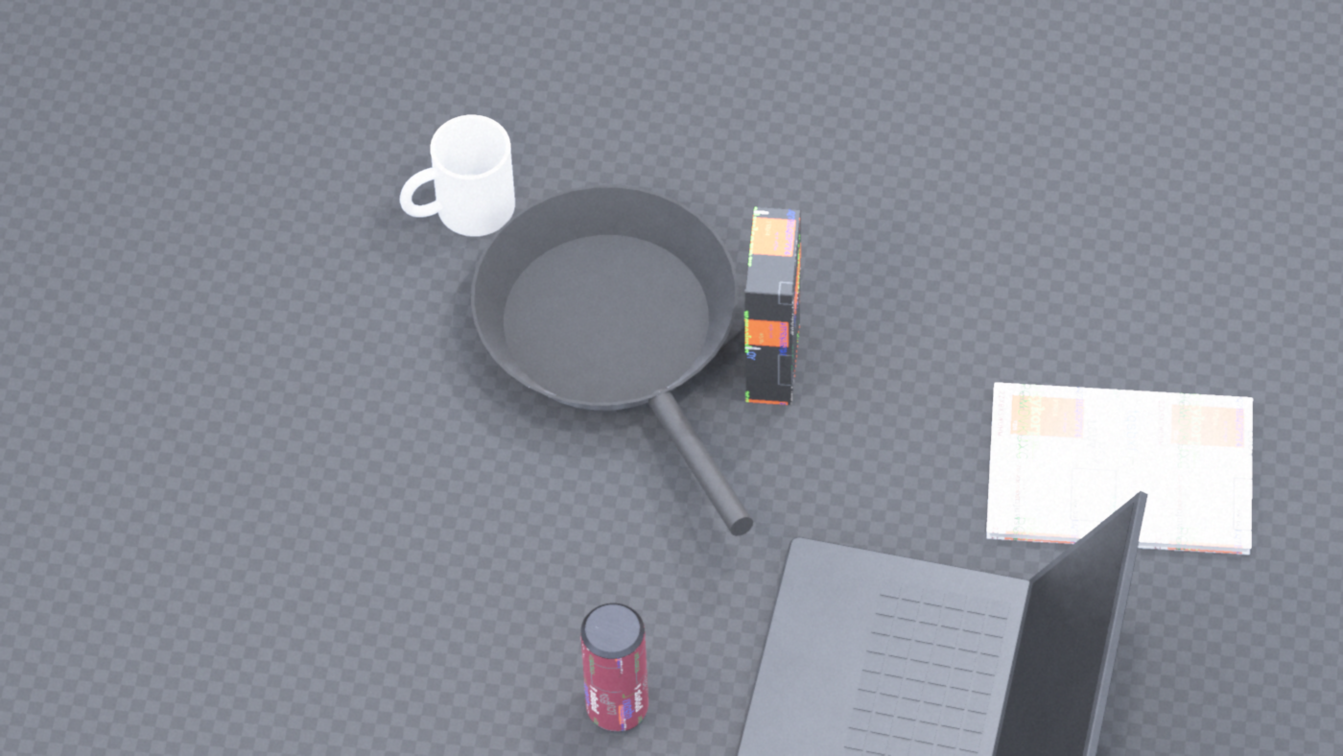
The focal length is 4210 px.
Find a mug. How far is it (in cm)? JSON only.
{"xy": [467, 177], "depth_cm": 379.2}
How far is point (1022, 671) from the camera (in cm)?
356.1
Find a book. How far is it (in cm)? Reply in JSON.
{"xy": [1115, 456], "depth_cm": 370.8}
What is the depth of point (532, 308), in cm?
381.5
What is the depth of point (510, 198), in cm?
385.7
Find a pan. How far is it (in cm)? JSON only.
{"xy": [612, 309], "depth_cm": 381.3}
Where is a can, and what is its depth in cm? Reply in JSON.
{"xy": [615, 667], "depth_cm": 348.1}
